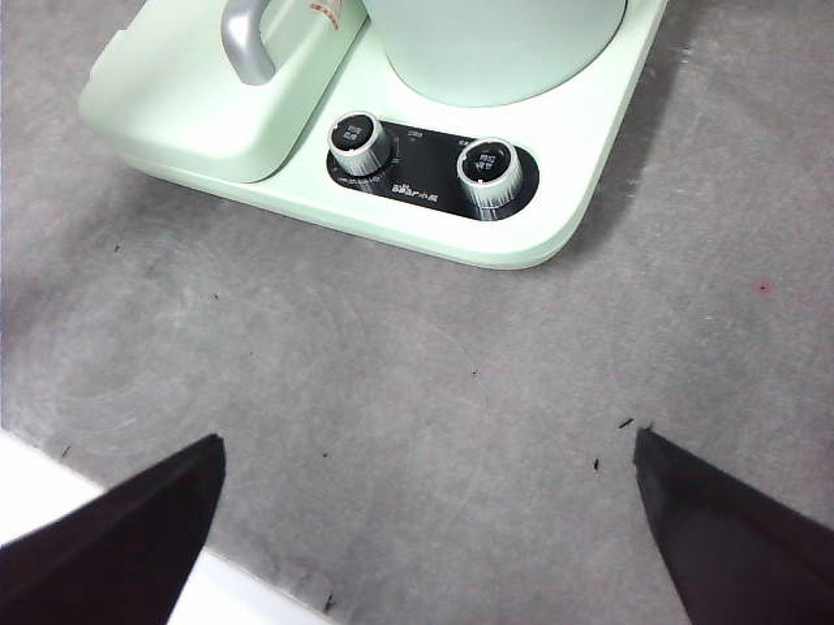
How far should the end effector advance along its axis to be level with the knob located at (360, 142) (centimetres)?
24.8cm.
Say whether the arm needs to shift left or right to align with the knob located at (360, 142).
Left.
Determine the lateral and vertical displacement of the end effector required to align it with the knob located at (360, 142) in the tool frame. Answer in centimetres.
Left 3.9cm, then up 4.0cm.
